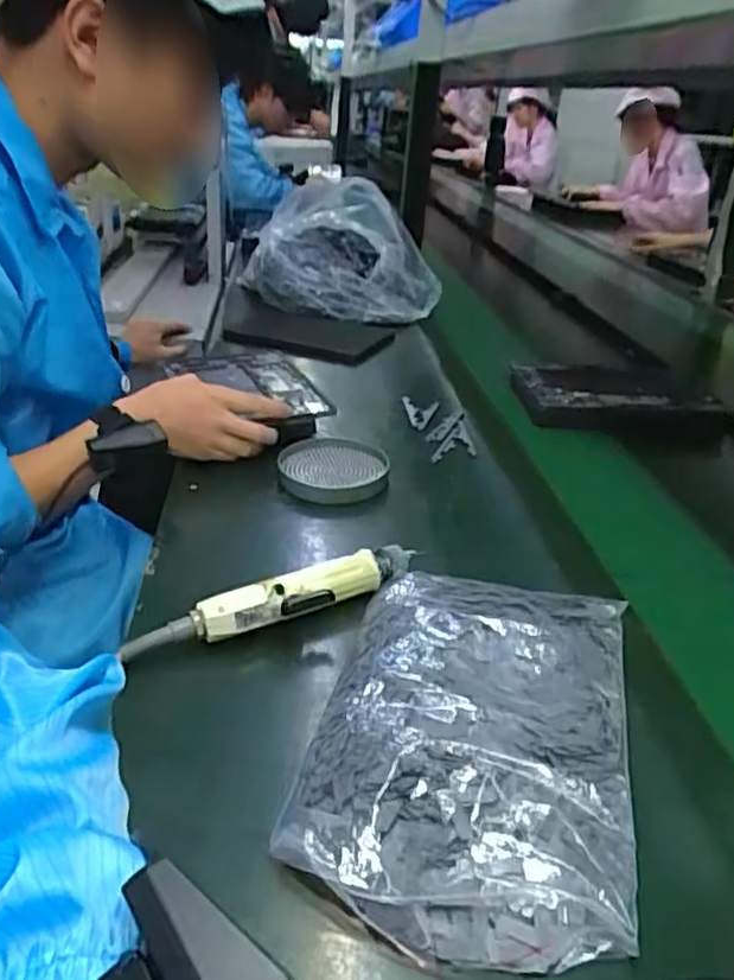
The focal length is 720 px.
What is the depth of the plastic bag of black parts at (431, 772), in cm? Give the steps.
Edge pixels: (459, 577), (459, 969)
Real size ≈ 24.2 cm
Size in the image = 969 - 577 = 392 px
Depth = focal length * real size / size in the image = 720 * 24.2 / 392 = 44.4 cm
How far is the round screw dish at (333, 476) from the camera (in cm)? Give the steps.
Edge pixels: (276, 468), (389, 468)
Real size ≈ 11.9 cm
Size in the image = 389 - 276 = 113 px
Depth = focal length * real size / size in the image = 720 * 11.9 / 113 = 75.8 cm
